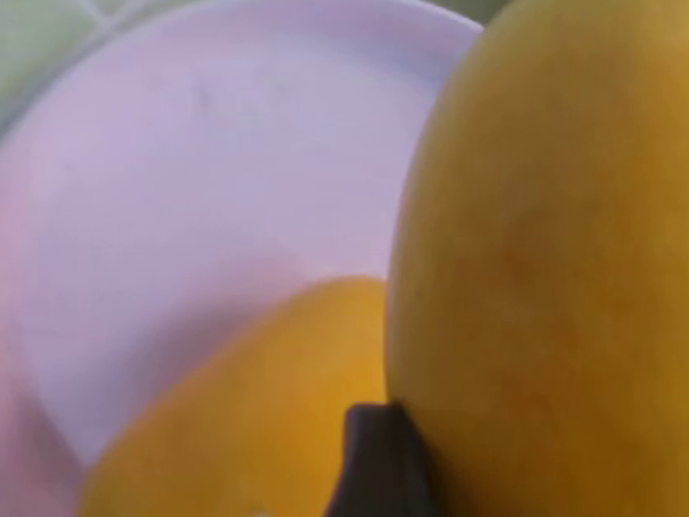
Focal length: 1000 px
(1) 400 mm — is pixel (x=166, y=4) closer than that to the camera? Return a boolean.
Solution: true
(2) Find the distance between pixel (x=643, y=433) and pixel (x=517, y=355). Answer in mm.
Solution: Straight line: 13 mm.
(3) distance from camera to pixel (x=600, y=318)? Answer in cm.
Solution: The camera is 8.5 cm from pixel (x=600, y=318).
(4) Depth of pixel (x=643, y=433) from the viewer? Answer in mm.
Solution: Roughly 83 mm.
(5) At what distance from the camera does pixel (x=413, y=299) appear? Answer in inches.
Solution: Roughly 4.2 in.
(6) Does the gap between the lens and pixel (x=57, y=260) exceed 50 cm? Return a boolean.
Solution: false
